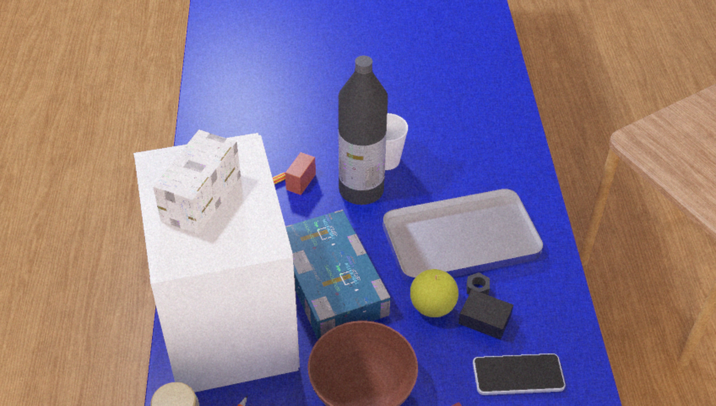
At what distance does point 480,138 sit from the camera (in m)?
1.907

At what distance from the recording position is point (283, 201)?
178.1 cm

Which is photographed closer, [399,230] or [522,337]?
[522,337]

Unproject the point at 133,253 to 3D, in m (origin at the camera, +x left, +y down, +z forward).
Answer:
(0.619, 0.139, 2.570)

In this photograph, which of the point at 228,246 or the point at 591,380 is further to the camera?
the point at 591,380

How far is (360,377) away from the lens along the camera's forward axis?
1.511 metres

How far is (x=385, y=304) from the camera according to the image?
157.1 cm

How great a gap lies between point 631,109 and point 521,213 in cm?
140.1

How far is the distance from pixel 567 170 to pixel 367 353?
1.461 metres

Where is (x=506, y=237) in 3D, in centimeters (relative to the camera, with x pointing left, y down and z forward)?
(-27.4, 6.3, 172.1)

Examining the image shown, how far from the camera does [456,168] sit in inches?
72.69

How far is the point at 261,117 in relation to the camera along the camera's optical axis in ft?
6.372

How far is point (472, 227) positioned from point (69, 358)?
3.819 ft

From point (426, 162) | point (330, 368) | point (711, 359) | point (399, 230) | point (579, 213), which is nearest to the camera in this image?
point (330, 368)

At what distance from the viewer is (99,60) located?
10.311 feet

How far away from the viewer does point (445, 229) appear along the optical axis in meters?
1.732

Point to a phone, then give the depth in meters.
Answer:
(518, 374), 1.514 meters

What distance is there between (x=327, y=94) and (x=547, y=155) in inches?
19.04
